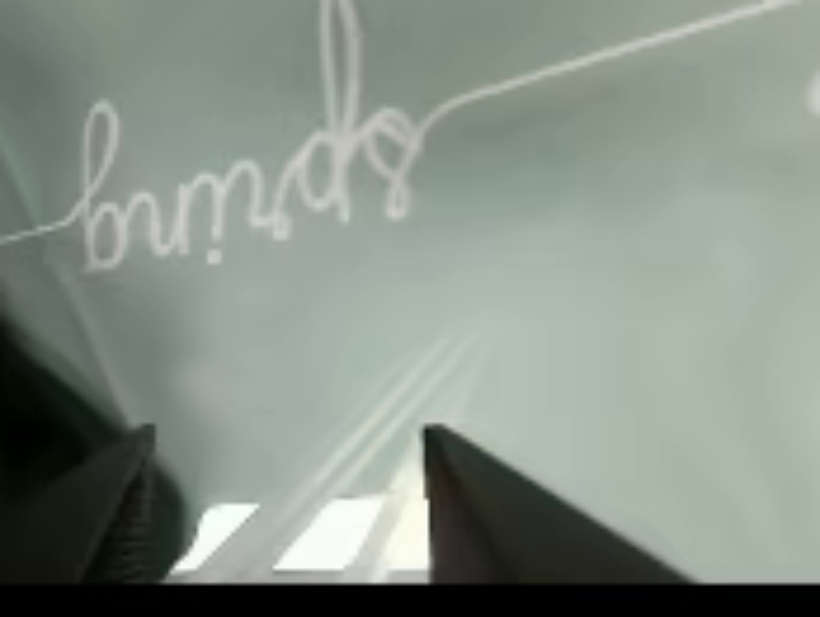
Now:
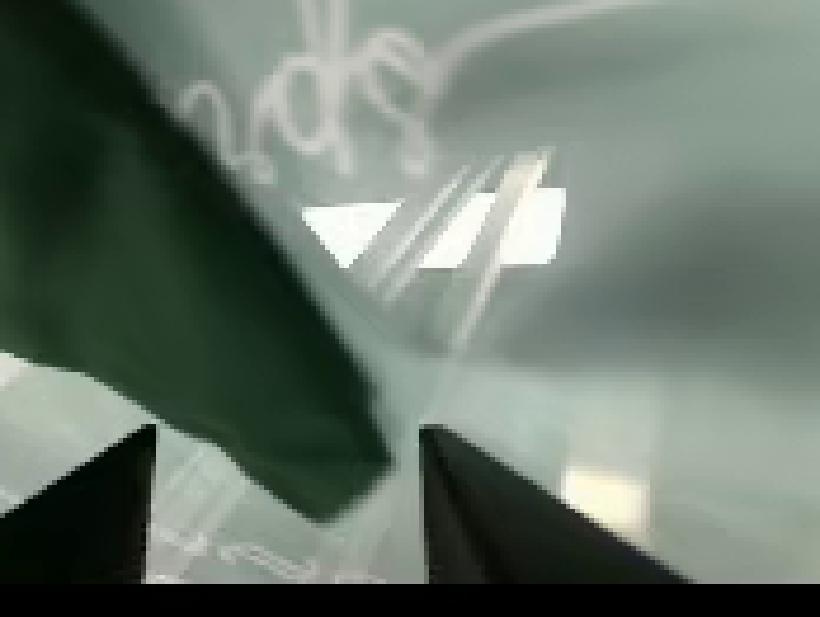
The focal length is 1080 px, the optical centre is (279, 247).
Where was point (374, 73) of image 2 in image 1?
[374, 141]
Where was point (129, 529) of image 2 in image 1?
on the gripper
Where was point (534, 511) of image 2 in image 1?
on the gripper
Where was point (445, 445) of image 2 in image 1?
on the gripper
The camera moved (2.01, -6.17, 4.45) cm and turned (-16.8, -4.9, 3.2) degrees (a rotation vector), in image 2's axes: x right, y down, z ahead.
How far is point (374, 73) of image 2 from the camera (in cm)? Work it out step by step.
Match in image 1: (374, 141)
Lens distortion: small
Without the rotation = (374, 141) rotated by (16.8, 4.9, -3.2) degrees = (464, -210)
Shift in y = -210 - 73 = -283 px
Pixels from centre = -210 - 247 = -457 px
Depth = (focal length · move down - pixels from centre · move ahead) / shift = (1080 · (-6.17) - (-457) · 4.45) / (-283) = (-6663.6 - (-2033.65)) / (-283) = -4629.95 / (-283) = 16.4 cm
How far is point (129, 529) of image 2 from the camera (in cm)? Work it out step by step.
Match in image 1: it moves with the camera, so can't triangulate
Depth ≈ 17.1 cm
